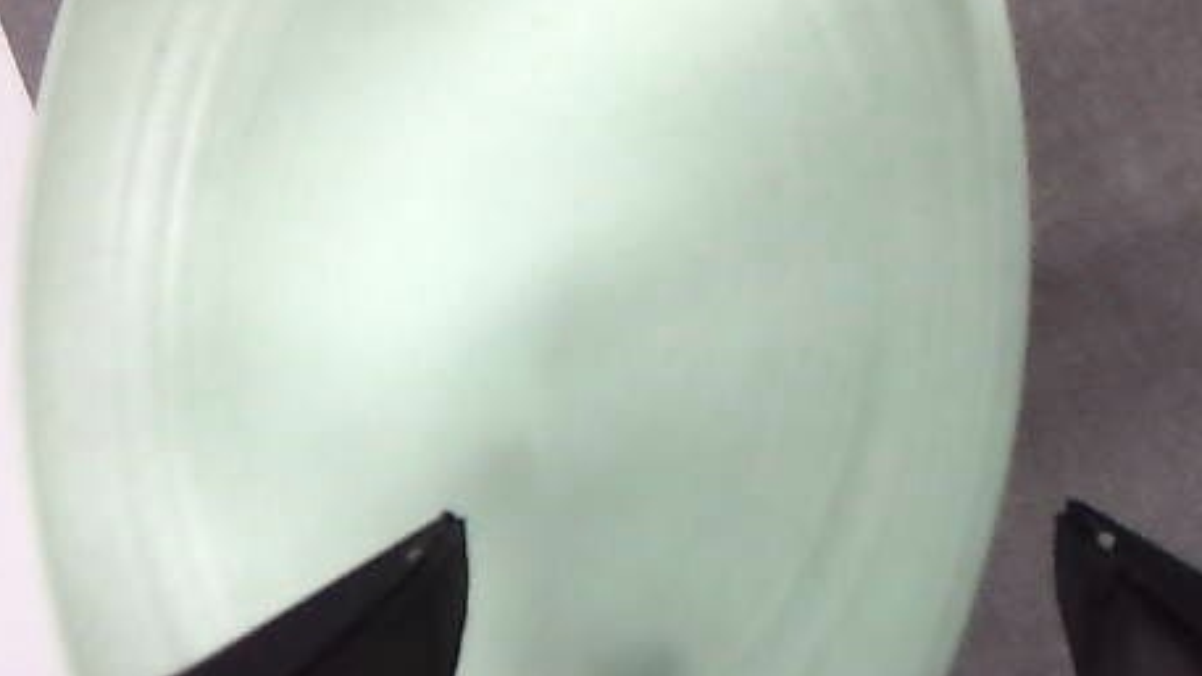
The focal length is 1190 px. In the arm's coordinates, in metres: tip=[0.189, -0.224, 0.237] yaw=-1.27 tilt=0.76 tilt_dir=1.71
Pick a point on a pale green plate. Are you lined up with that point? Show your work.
Pale green plate: pixel (558, 188)
Going straight down, the gripper lands at: (877, 492)
Offset right in the image ~ -0.069 m
Offset up in the image ~ 0.031 m
Image right, in the arm's axes = (cos(yaw), sin(yaw)) = (cos(-1.27), sin(-1.27)) = (0.296, -0.955)
Image up, in the arm's axes = (-sin(yaw), cos(yaw)) = (0.955, 0.296)
Move = offset right * image right + offset up * image up = -0.069 * (0.296, -0.955) + 0.031 * (0.955, 0.296) = (0.009, 0.075) m
Target = tip + move = (0.189, -0.224) + (0.009, 0.075) = (0.198, -0.149) m
Length of the move = sqrt(0.009**2 + 0.075**2) = 0.076 m
Lined up (within 0.02 m)? 0.076 >= 0.02, so no
